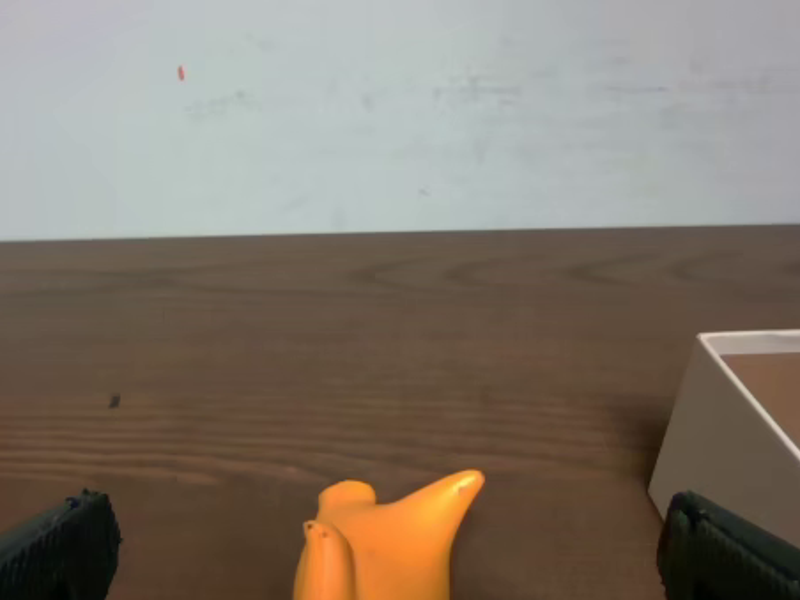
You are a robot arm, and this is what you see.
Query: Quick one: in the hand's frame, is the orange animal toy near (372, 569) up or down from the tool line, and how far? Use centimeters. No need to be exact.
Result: 9 centimeters down
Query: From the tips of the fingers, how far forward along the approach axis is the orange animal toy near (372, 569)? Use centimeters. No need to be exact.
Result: roughly 7 centimeters
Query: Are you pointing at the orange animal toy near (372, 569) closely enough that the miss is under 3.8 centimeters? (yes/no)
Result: no
